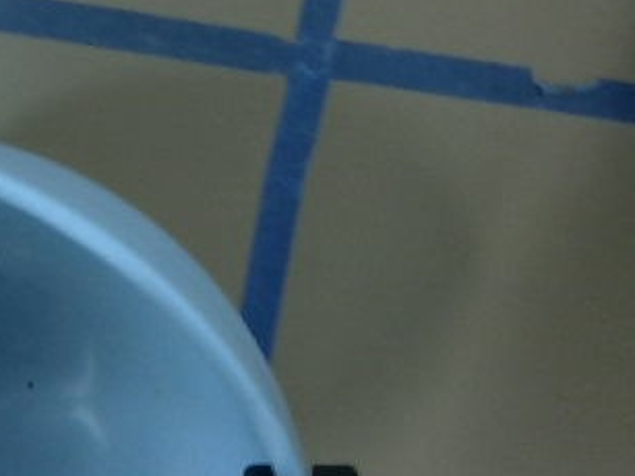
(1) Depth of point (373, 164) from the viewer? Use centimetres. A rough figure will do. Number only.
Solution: 24
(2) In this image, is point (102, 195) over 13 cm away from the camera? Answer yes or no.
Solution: yes
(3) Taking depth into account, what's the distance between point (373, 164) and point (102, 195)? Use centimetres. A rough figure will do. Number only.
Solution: 8
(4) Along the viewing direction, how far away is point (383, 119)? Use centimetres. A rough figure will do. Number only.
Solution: 24
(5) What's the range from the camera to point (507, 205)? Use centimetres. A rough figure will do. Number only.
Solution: 25
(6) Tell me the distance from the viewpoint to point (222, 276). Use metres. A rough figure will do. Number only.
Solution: 0.25
